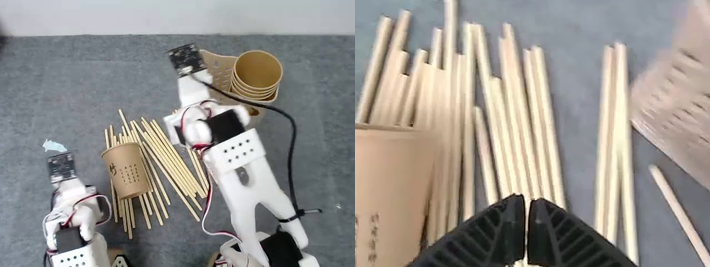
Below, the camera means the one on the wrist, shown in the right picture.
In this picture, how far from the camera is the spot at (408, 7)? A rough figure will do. 29 centimetres.
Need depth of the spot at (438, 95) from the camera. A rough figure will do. 28 centimetres.
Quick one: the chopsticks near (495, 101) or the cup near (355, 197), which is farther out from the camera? The chopsticks.
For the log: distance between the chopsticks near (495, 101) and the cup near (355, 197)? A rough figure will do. 10 centimetres.
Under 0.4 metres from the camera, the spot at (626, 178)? Yes.
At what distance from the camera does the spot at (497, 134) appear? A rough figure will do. 27 centimetres.
